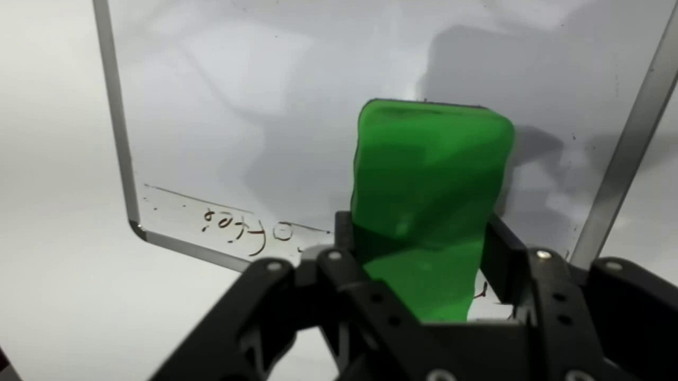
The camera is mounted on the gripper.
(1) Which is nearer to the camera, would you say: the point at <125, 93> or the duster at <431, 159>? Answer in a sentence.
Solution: Weighing the point at <125, 93> against the duster at <431, 159> for camera distance, the nearer is the duster at <431, 159>.
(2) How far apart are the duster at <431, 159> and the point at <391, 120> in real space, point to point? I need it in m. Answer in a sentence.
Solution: Measured point to point, the duster at <431, 159> and the point at <391, 120> are 0.021 m apart.
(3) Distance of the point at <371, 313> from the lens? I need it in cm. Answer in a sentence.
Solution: Seen from the camera, the point at <371, 313> lies at a depth of 9.0 cm.
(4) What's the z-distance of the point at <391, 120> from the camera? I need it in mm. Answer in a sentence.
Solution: The point at <391, 120> appears at a camera distance of 138 mm.
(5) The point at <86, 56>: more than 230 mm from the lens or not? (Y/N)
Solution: Y
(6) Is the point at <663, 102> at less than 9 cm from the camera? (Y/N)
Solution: N
